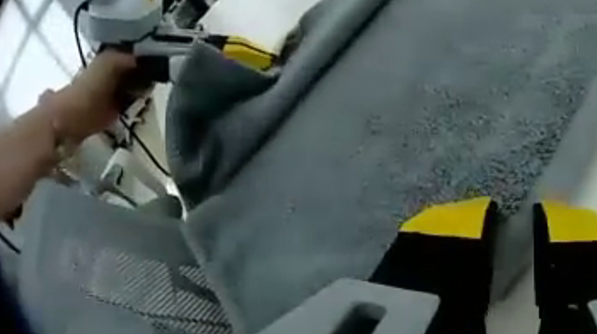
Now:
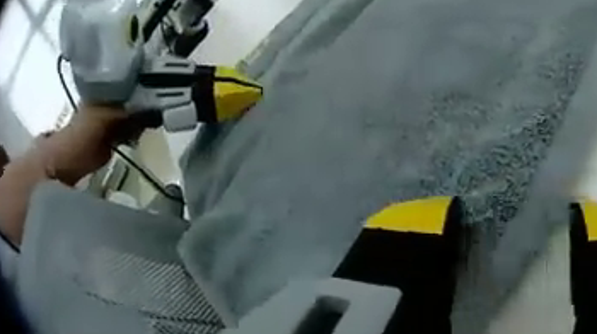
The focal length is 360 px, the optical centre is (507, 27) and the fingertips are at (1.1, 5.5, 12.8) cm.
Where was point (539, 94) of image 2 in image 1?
[543, 107]
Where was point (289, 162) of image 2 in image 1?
[293, 164]
